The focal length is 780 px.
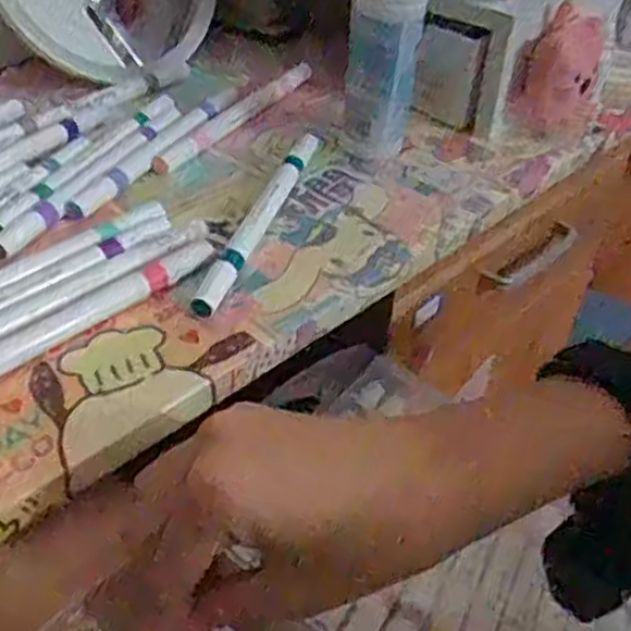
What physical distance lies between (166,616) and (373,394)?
19.1 centimetres

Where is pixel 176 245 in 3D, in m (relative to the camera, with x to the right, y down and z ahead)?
(-0.067, -0.034, 0.377)

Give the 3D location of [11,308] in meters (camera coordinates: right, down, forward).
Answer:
(-0.132, -0.003, 0.334)

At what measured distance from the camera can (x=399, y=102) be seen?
1.531 feet

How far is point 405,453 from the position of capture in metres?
0.271

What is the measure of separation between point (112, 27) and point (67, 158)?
0.355m

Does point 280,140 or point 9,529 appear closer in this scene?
point 9,529

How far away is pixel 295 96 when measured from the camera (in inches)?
21.35

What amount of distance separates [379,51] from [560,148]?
0.137 metres

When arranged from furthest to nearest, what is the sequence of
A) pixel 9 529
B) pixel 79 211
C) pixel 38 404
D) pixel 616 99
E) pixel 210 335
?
pixel 616 99
pixel 79 211
pixel 210 335
pixel 38 404
pixel 9 529

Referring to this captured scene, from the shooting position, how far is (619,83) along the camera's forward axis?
54.9 centimetres

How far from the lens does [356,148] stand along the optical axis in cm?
46.9

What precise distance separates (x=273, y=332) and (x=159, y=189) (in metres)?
0.134

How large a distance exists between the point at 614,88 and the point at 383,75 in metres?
0.193

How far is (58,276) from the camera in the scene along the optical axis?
0.354 m

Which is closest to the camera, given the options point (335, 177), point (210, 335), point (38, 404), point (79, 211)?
point (38, 404)

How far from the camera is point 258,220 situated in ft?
1.330

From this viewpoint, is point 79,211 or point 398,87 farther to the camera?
point 398,87

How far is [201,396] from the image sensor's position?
321 mm

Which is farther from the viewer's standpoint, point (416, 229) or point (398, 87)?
point (398, 87)

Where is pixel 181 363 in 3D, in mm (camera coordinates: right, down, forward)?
(-57, 20, 329)

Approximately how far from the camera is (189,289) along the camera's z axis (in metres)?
0.359

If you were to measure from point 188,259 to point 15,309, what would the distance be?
0.270ft
